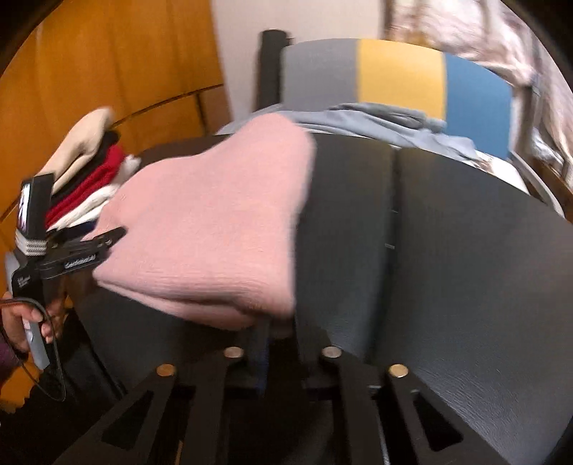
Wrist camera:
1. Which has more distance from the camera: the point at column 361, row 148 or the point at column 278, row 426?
the point at column 361, row 148
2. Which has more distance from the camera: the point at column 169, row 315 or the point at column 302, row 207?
the point at column 302, row 207
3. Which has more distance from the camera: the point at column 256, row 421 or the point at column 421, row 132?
the point at column 421, row 132
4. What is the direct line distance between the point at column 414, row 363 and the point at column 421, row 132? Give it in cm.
~84.3 centimetres
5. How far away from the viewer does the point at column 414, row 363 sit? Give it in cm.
~12.0 centimetres
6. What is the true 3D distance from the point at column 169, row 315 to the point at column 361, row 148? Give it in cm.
~42.1 centimetres
